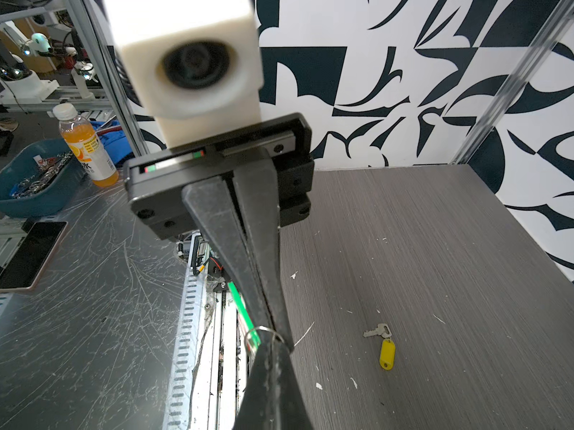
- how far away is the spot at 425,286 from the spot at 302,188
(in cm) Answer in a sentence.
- Measured point to point, the spot at 302,188 and the spot at 425,286 are 49.2 centimetres apart.
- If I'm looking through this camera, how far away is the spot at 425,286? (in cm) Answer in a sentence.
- The picture puts the spot at 425,286 at a depth of 53.5 centimetres.
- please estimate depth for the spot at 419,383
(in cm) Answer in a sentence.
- Looking through the camera, the spot at 419,383 is about 42.2 centimetres away.
